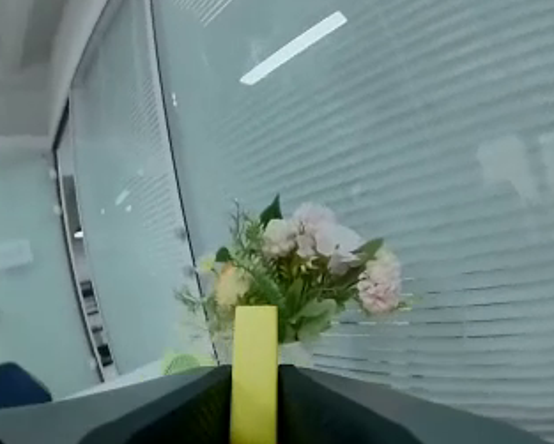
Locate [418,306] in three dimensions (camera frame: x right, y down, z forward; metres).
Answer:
(0.202, 0.118, 0.349)

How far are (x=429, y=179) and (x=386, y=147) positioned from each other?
0.239ft

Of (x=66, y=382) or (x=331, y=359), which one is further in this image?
(x=66, y=382)

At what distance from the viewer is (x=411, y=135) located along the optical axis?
335 mm

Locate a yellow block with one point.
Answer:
(253,384)

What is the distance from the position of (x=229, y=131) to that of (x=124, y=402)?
21.12 inches

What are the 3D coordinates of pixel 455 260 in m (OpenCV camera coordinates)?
(0.234, 0.049, 0.315)

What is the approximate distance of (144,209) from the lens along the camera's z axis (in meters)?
0.78

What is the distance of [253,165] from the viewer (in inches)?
19.90

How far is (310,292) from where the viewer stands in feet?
0.84

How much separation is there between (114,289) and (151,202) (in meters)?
0.62

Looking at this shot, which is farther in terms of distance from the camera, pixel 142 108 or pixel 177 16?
pixel 142 108

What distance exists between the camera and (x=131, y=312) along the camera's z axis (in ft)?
3.16

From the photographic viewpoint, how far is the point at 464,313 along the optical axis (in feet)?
1.02

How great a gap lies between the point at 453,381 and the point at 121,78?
4.133 ft

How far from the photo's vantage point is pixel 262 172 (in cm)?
49.4

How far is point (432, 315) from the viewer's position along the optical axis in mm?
337

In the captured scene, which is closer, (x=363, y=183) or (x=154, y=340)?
(x=363, y=183)
